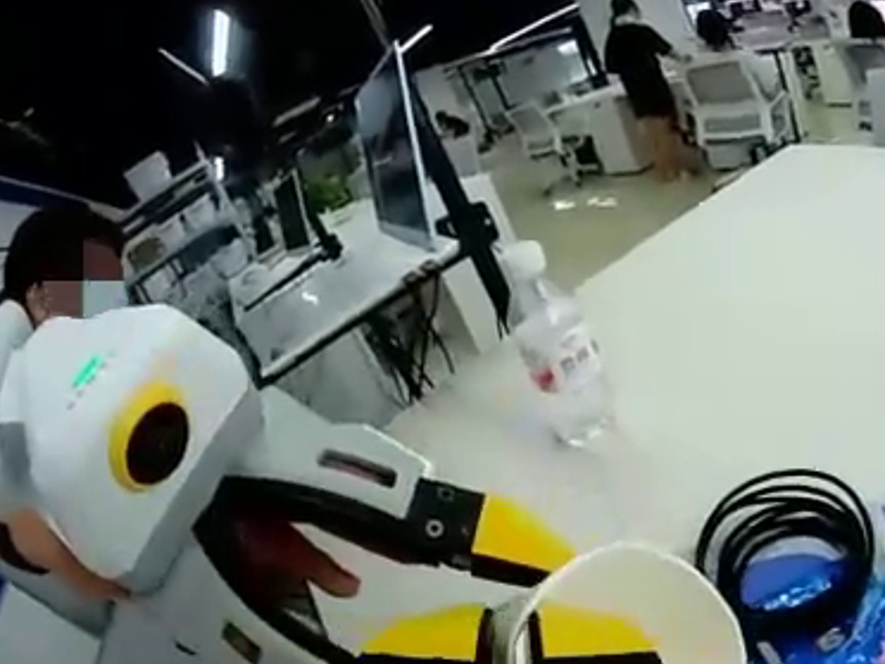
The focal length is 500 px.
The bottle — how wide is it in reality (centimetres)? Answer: Somewhere near 5.1 cm.
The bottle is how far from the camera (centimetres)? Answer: About 36.3 cm from the camera.
